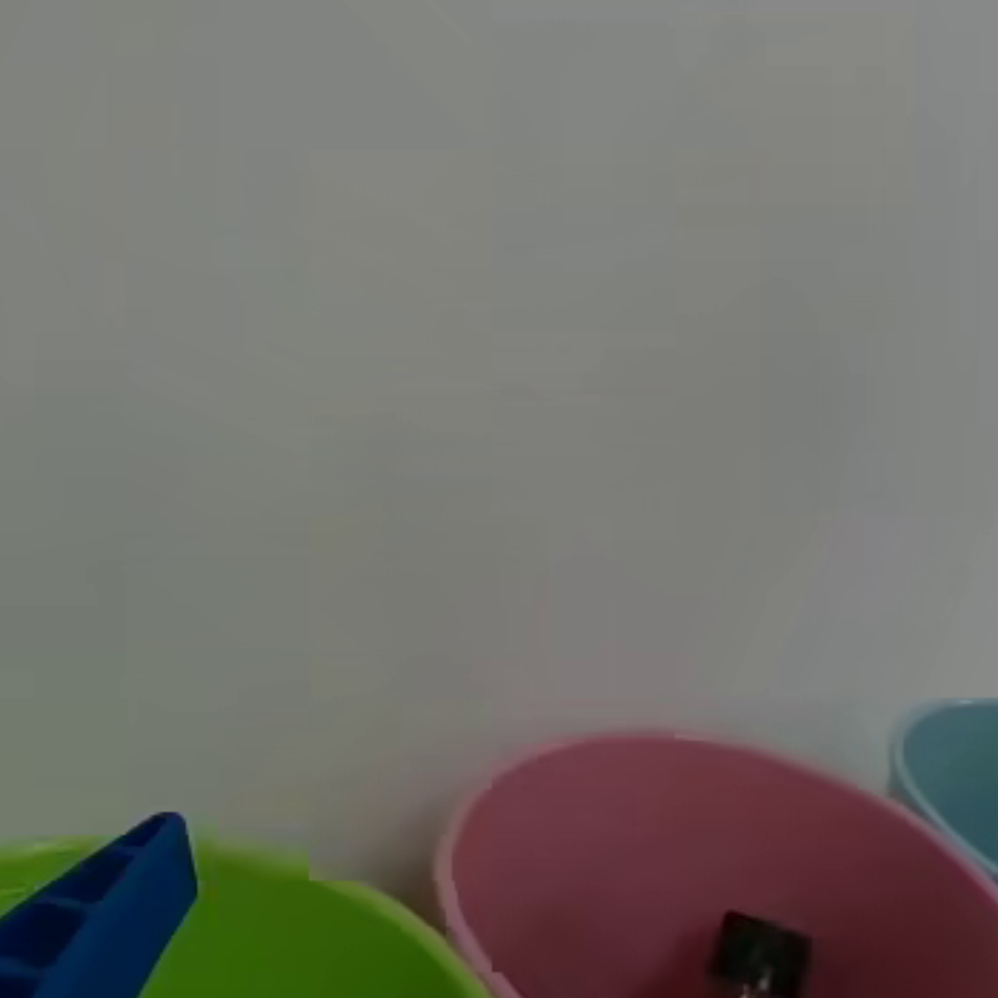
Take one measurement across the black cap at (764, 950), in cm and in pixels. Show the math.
Real size ≈ 2.0 cm
Opposite edges: (752, 987), (773, 925)
Size in the image = √((773 − 752)² + (987 − 925)²) = 65 px
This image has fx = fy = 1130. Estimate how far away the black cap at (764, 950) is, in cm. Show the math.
Distance from the camera = focal length × real size / size in the image = 1130 × 2.0 / 65 = 34.8 cm
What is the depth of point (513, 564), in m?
0.338
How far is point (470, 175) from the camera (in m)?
0.285
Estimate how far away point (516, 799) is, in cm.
34.0
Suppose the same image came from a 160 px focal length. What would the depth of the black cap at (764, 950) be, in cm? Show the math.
Distance from the camera = focal length × real size / size in the image = 160 × 2.0 / 65 = 4.9 cm
